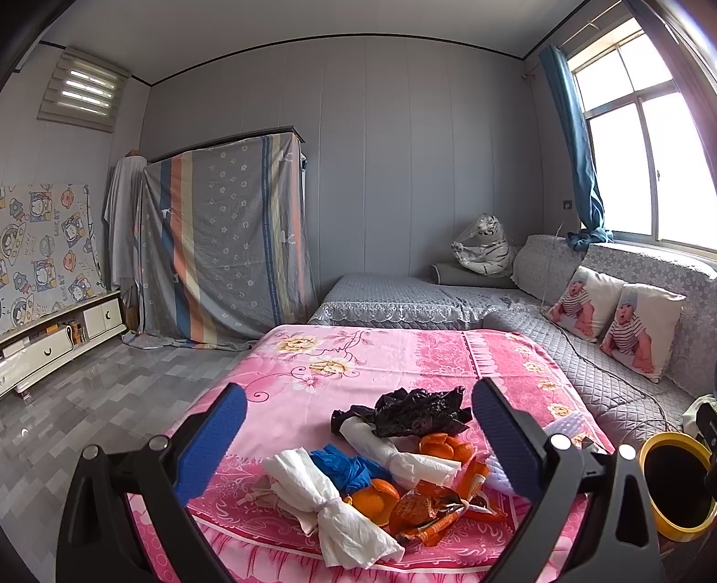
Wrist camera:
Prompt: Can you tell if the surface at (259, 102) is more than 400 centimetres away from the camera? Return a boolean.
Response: false

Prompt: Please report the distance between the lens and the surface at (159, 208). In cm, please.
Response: Approximately 190.4 centimetres.

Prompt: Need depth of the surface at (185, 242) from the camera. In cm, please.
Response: Somewhere near 195.5 centimetres.

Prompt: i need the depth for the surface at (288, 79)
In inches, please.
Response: It's about 83.3 inches away.

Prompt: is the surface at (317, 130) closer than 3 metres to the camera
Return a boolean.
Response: true

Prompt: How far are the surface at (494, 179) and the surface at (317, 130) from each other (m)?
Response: Estimated: 1.689 metres.

